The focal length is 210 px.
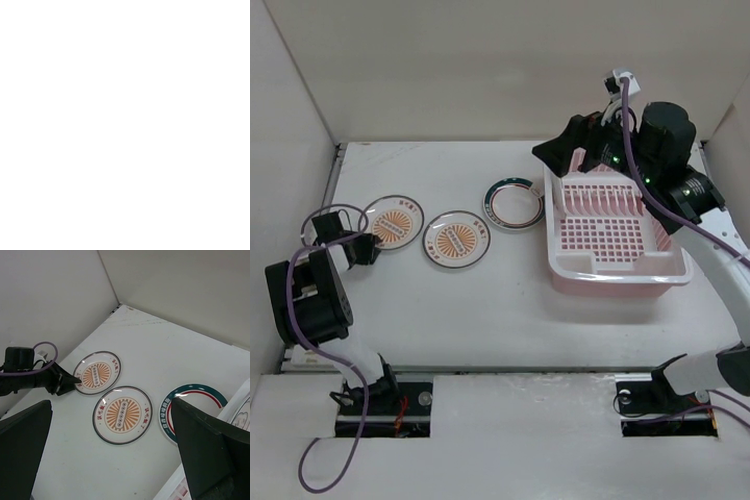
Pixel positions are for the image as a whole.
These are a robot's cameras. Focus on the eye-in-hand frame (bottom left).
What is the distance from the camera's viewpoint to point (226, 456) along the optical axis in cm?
7.3

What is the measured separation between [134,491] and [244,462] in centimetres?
48.4

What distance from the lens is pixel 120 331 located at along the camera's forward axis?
2.627 feet

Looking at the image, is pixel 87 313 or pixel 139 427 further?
pixel 87 313

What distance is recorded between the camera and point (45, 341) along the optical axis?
0.780m

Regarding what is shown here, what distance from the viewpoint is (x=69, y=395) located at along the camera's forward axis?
27.51 inches

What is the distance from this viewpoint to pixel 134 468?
508 millimetres

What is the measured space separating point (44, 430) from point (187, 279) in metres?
0.570

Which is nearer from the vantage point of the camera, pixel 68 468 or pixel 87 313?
pixel 68 468

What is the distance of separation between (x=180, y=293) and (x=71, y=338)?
463mm

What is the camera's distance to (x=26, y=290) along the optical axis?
65.0 centimetres

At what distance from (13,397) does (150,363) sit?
55.6 centimetres

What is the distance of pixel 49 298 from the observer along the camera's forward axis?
0.713 m

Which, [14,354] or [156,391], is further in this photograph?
[156,391]

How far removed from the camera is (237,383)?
0.552 m

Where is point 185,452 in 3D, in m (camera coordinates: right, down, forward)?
(0.035, 0.044, 0.118)

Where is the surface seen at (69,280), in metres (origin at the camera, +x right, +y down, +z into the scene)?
(-0.202, -0.341, 0.734)
